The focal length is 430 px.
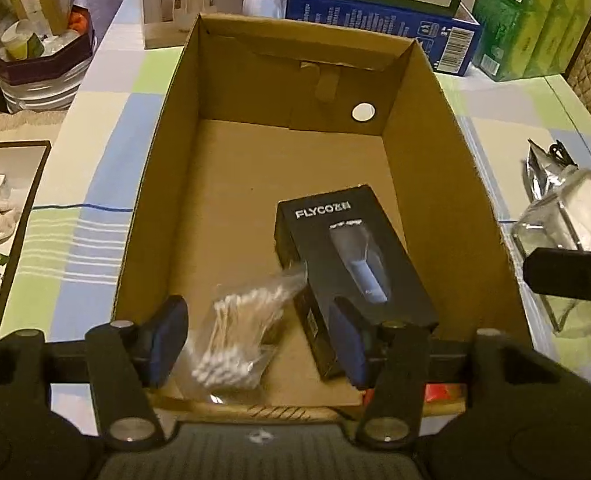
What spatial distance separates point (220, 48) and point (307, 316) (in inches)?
10.13

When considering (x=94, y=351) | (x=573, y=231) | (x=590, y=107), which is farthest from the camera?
(x=590, y=107)

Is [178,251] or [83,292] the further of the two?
[178,251]

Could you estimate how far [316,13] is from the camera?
0.501m

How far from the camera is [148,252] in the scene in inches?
9.79

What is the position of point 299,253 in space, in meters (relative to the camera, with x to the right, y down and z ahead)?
(0.003, 0.009, 0.300)

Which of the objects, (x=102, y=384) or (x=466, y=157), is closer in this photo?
(x=102, y=384)

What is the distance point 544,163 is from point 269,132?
325 millimetres

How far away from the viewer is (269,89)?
418mm

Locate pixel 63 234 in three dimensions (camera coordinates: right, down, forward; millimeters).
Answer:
(-204, -2, 344)

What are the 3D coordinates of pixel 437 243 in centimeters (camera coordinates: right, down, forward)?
(11.3, 0.4, 33.2)

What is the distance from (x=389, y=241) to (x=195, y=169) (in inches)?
7.93

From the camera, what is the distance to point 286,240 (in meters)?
0.323

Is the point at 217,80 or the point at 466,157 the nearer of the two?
the point at 466,157

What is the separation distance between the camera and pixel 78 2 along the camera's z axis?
4.227ft

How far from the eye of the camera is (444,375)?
9.4 cm

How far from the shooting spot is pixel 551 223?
0.160 meters

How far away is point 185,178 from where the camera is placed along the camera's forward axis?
0.392 metres

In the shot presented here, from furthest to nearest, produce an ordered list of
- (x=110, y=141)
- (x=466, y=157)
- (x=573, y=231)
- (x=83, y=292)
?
1. (x=110, y=141)
2. (x=83, y=292)
3. (x=466, y=157)
4. (x=573, y=231)

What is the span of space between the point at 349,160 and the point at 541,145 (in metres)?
0.307

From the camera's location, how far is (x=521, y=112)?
22.33 inches

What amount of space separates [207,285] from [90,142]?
209 mm

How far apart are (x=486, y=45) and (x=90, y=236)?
0.617m
